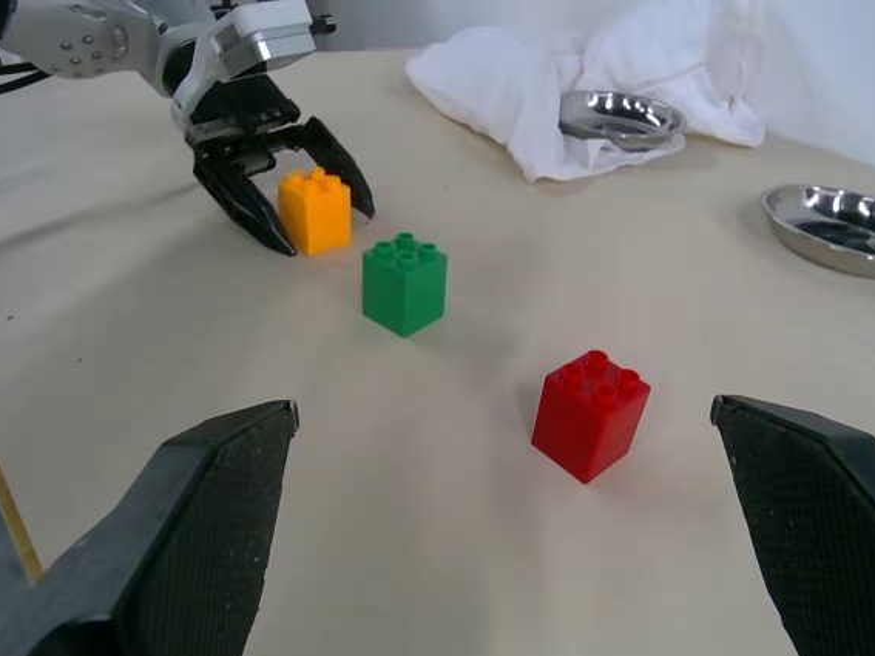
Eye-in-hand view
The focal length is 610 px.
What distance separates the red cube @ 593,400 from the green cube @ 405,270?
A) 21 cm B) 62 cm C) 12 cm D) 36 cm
C)
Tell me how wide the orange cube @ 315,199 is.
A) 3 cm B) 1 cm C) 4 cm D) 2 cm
C)
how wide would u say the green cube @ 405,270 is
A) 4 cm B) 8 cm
A)
